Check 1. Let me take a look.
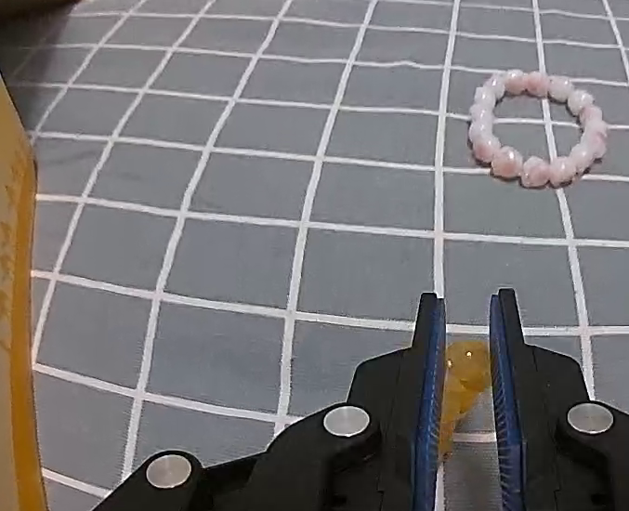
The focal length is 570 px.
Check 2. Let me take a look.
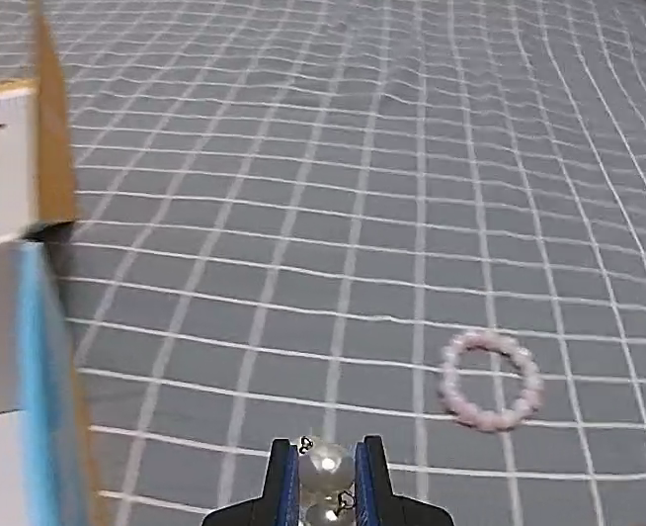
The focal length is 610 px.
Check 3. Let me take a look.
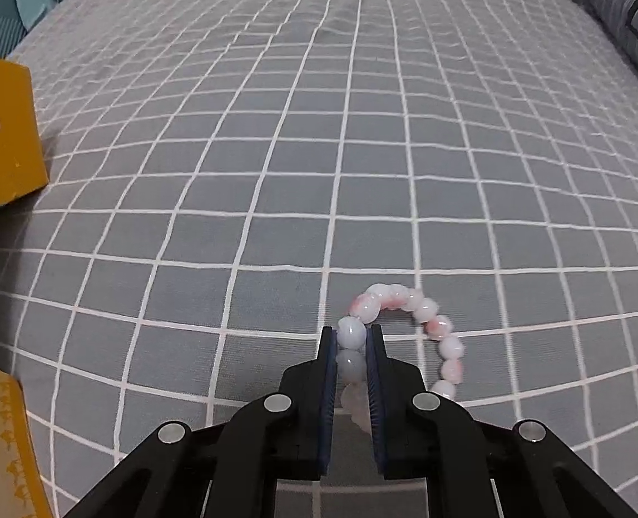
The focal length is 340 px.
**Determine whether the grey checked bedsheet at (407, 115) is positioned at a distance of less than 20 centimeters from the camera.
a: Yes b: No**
b

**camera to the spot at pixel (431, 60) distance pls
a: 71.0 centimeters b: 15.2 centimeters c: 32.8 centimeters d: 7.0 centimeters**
c

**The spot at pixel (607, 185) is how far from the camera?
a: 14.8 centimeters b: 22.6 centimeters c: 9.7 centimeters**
b

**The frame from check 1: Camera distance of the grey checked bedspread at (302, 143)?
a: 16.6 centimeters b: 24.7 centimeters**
b

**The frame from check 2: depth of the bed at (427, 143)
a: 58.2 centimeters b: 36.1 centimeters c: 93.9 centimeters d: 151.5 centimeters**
a

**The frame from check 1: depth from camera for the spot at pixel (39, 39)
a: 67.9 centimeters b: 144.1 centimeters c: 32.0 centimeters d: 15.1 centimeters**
c

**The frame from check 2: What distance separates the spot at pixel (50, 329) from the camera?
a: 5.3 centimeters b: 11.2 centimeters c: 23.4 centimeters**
c

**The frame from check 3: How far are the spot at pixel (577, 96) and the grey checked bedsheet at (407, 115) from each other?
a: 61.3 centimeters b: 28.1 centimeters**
b

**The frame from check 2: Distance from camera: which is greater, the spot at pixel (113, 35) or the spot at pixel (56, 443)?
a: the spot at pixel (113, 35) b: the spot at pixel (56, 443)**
a

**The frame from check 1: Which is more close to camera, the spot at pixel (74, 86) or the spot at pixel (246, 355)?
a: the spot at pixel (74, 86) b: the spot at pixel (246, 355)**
b

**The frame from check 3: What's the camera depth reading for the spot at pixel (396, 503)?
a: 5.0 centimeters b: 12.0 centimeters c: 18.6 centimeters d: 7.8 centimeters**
b

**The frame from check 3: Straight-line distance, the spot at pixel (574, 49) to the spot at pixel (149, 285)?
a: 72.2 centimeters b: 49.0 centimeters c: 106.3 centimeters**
a

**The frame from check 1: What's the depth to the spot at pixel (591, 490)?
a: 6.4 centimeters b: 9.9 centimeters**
a

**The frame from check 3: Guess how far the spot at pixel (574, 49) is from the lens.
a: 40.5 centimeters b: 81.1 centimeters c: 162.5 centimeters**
a

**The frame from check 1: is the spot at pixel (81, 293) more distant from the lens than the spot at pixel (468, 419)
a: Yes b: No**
a

